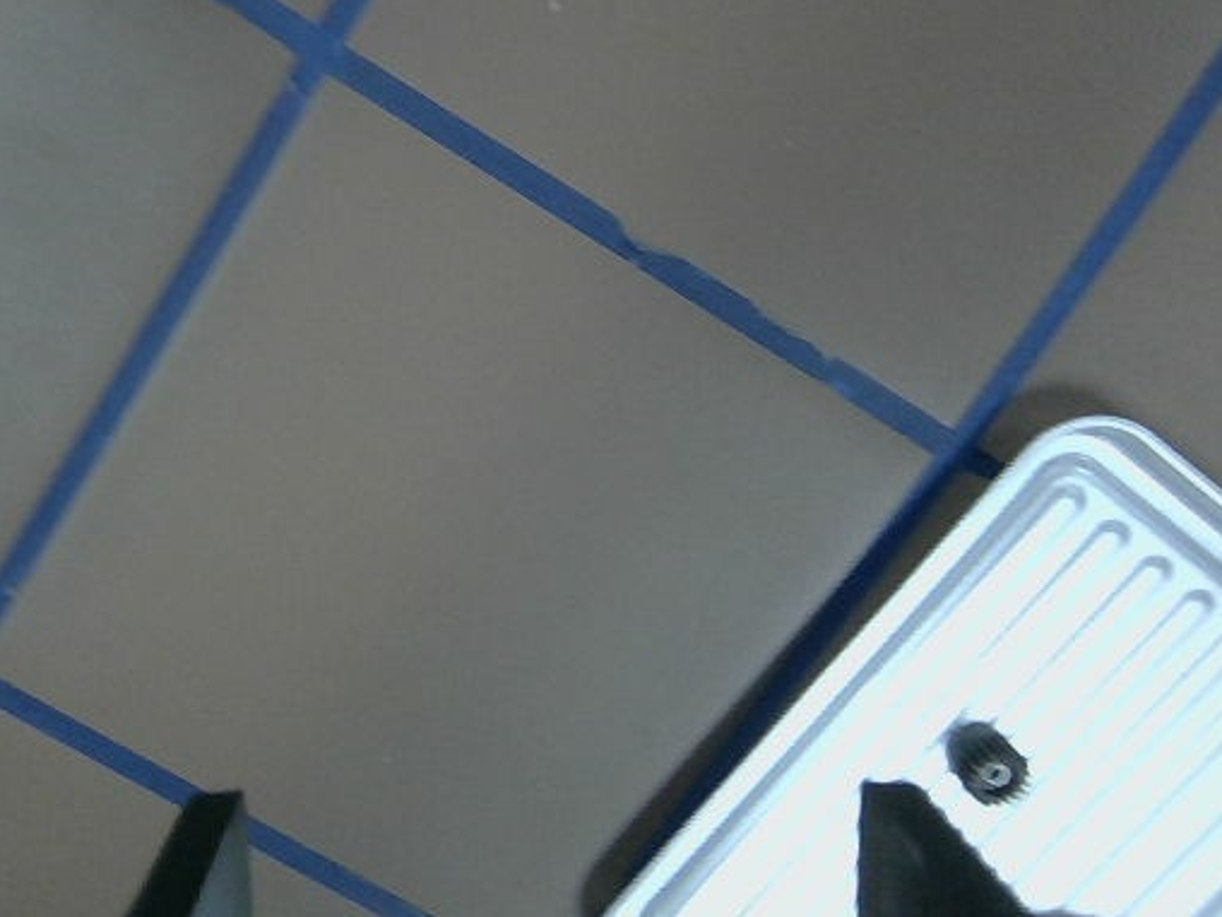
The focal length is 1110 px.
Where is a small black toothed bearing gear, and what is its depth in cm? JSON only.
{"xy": [985, 761], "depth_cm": 36.7}
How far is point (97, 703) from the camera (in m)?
0.382
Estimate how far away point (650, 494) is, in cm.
36.4
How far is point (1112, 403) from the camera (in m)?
0.355
